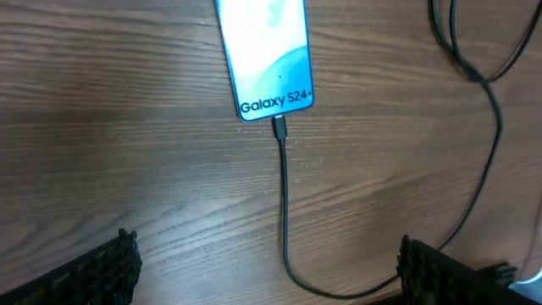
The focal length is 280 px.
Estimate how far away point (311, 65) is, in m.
0.26
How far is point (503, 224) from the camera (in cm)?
46.4
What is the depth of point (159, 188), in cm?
25.2
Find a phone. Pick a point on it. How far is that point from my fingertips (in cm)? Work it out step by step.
Where the fingertips would meet: at (268, 250), depth ≈ 9.5 cm
Phone: at (262, 24), depth ≈ 22.9 cm
Forward = object depth - fingertip depth = 22.9 - 9.5 = 13.4 cm
Right of the fingertips ≈ -0.6 cm
Down from the fingertips ≈ -14.1 cm
Straight-line distance = sqrt(forward^2 + right^2 + down^2) = sqrt(13.4^2 + (-0.6)^2 + (-14.1)^2) = 19.5 cm
